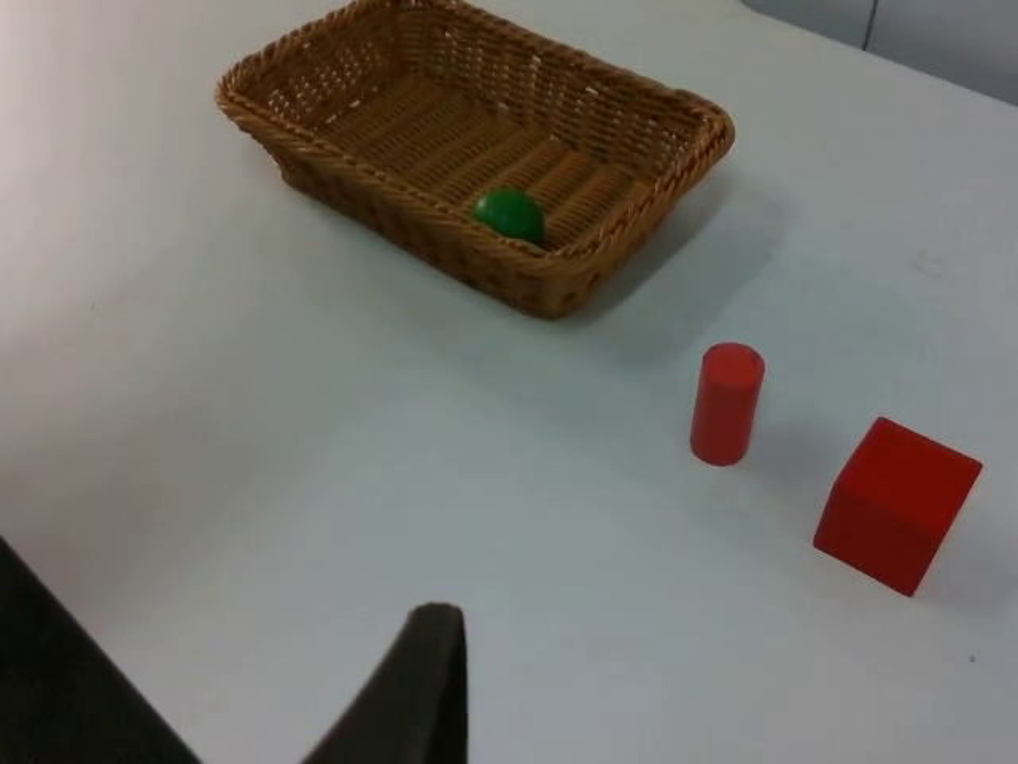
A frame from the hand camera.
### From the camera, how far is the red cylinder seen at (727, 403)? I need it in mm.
451 mm

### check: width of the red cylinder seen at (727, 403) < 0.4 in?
No

